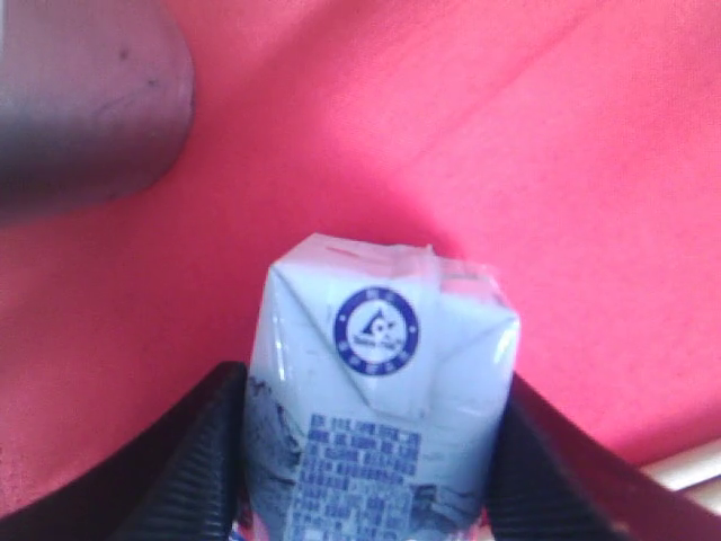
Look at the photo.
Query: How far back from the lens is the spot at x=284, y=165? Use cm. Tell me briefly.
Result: Depth: 13.7 cm.
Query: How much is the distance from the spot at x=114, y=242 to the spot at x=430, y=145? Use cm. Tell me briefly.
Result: About 8.4 cm.
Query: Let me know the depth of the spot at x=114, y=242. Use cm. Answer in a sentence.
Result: It's about 14.3 cm away.
